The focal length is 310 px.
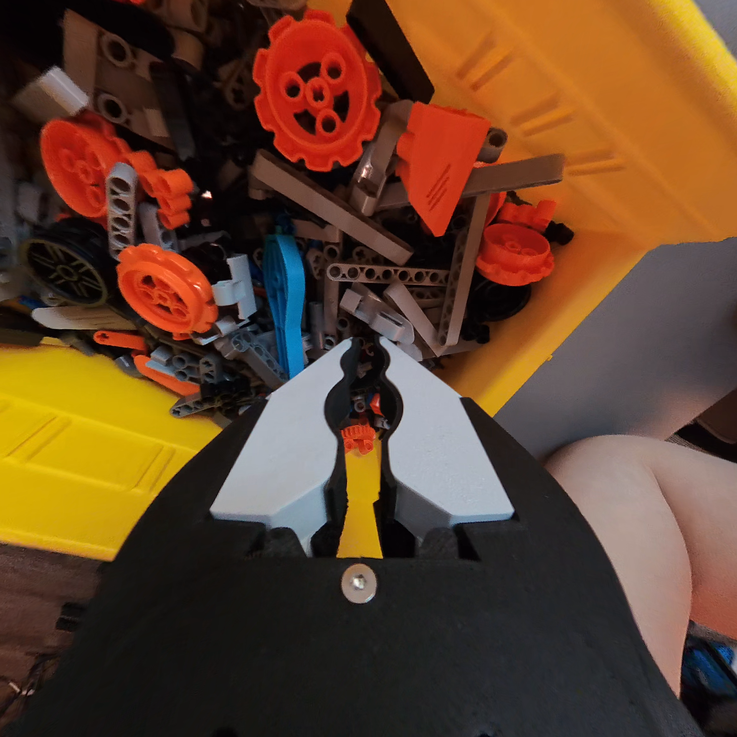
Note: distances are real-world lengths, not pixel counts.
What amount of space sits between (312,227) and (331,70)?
0.050 metres

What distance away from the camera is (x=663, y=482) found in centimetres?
20.4

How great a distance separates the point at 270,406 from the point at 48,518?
10.7 cm

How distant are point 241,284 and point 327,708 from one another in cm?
12.3

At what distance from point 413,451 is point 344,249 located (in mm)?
103

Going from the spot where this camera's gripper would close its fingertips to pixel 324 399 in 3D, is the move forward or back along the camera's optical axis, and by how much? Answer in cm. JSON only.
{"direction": "back", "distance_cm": 5.7}

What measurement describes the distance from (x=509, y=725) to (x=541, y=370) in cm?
21.5

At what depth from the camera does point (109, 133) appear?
10.8 cm

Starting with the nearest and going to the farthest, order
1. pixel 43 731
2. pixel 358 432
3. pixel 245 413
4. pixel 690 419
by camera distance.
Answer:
1. pixel 43 731
2. pixel 245 413
3. pixel 358 432
4. pixel 690 419

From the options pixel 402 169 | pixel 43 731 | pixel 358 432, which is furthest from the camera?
pixel 358 432

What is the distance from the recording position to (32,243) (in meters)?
0.114

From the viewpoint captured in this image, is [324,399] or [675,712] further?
[324,399]

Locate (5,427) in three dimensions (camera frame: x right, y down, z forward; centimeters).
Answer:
(-15.5, 2.5, 13.2)

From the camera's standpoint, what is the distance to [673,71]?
6.3 centimetres

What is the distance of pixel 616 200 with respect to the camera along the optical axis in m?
0.112

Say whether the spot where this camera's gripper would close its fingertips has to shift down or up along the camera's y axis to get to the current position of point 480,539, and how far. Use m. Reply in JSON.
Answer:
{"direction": "down", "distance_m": 0.047}

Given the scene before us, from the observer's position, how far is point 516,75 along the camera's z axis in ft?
0.276

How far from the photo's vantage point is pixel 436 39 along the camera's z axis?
8.7cm

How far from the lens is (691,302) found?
20.1cm

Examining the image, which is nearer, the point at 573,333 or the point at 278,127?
the point at 278,127

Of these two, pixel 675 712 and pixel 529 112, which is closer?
pixel 675 712

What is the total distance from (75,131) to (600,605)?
0.636 ft

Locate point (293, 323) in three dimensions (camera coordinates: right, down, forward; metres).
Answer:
(-0.034, -0.021, 0.142)

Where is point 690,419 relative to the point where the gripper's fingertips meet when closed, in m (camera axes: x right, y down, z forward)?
(0.267, 0.056, 0.103)

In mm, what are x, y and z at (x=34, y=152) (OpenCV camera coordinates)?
(-139, -90, 129)

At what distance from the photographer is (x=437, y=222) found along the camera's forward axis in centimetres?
11.9

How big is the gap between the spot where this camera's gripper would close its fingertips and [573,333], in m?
0.148
